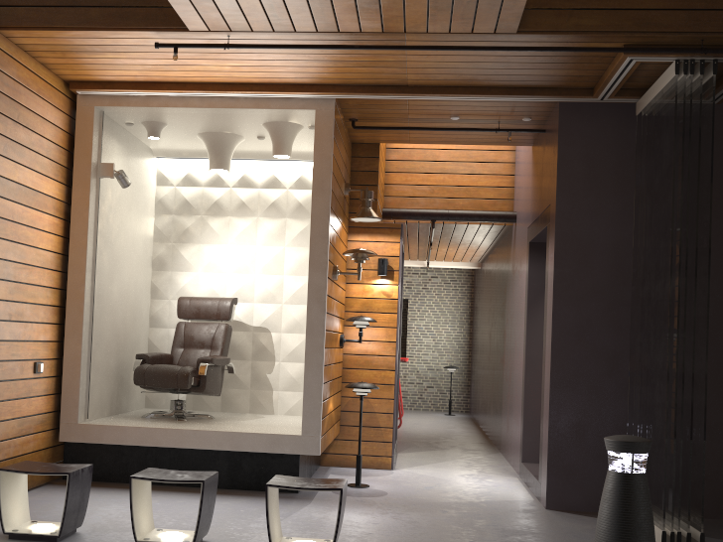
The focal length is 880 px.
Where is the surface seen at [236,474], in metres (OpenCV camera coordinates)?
(-0.96, 1.57, 6.69)

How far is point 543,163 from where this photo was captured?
7442 mm

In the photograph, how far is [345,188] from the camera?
7817 millimetres

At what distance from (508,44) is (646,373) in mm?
2320

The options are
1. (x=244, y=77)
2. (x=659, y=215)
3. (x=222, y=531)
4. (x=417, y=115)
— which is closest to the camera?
(x=222, y=531)

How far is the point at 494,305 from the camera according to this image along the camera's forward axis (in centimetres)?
1163

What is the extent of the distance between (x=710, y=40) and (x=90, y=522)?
15.6ft

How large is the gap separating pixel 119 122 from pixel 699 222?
4.56 meters

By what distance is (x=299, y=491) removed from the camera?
265 inches

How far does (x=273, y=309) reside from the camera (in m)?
8.28

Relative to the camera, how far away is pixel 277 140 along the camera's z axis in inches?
282

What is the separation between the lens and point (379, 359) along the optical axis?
8.23 m

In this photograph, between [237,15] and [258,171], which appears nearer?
[237,15]

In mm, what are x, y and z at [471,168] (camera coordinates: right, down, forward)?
(1198, -1121, 9738)

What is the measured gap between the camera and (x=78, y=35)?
18.5ft

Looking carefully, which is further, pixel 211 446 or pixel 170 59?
pixel 211 446

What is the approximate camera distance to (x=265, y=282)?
27.2ft

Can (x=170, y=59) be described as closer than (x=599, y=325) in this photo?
Yes

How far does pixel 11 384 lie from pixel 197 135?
9.21 ft

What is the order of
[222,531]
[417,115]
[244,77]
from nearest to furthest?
[222,531] < [244,77] < [417,115]

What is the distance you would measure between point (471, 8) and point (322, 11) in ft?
2.77

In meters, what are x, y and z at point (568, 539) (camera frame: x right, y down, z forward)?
(1.29, 1.68, 5.47)

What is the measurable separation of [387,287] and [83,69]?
11.0 ft
